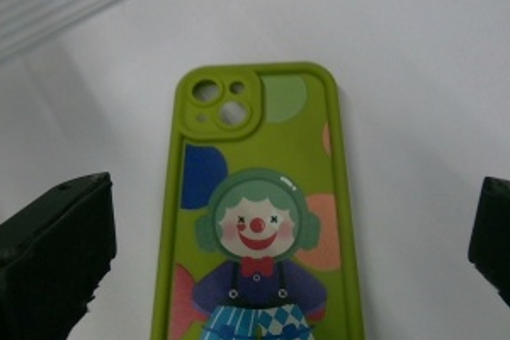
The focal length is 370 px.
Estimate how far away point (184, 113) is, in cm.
16.8
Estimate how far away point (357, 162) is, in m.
0.163
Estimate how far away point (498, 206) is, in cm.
8.2
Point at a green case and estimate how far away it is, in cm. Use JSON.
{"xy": [259, 291], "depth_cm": 13.5}
